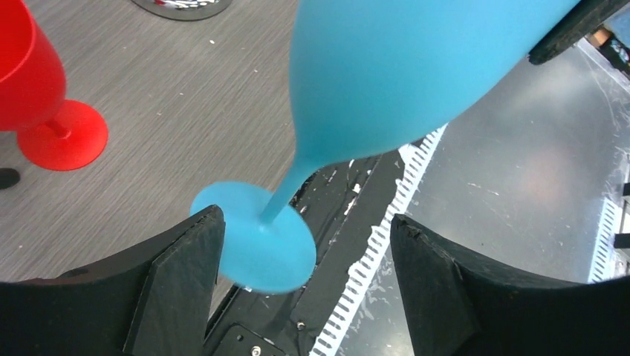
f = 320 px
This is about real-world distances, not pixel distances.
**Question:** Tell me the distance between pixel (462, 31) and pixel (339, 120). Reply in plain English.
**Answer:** distance from pixel (462, 31) to pixel (339, 120) is roughly 4.3 cm

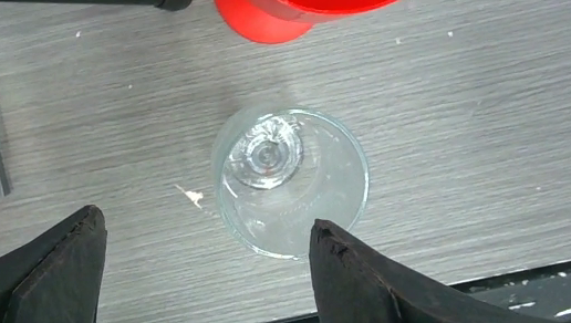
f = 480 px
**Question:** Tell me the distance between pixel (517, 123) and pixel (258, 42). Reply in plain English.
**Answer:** distance from pixel (517, 123) to pixel (258, 42) is roughly 18.4 cm

